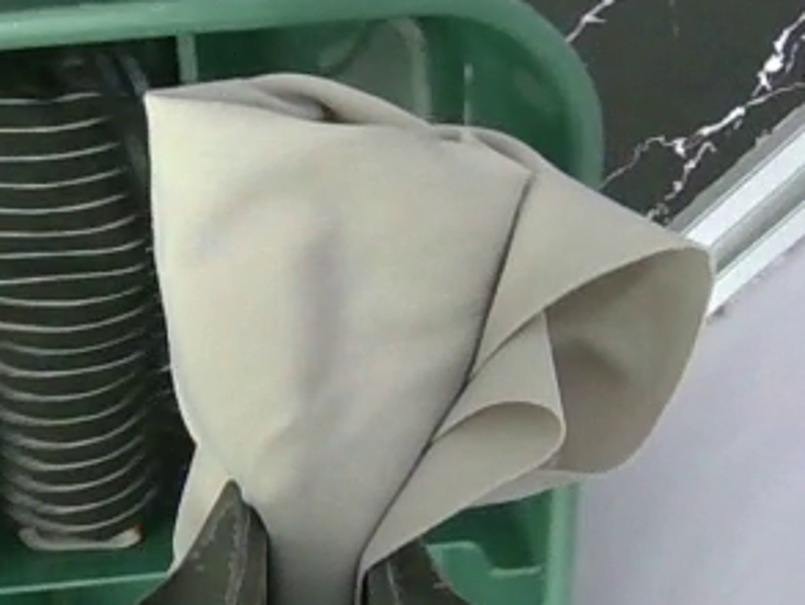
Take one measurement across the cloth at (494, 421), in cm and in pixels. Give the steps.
Physical size ≈ 5.3 cm
Edge pixels: (196, 443), (659, 409)
Apparent size = sqrt((659 - 196)^2 + (443 - 409)^2) = 464 px
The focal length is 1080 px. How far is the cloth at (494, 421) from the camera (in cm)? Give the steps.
Depth = focal length * physical size / apparent size = 1080 * 5.3 / 464 = 12.3 cm
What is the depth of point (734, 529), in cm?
32.5
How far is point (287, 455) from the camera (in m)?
0.116
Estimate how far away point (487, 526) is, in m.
0.229
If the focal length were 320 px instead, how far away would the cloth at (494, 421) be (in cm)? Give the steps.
Depth = focal length * physical size / apparent size = 320 * 5.3 / 464 = 3.7 cm
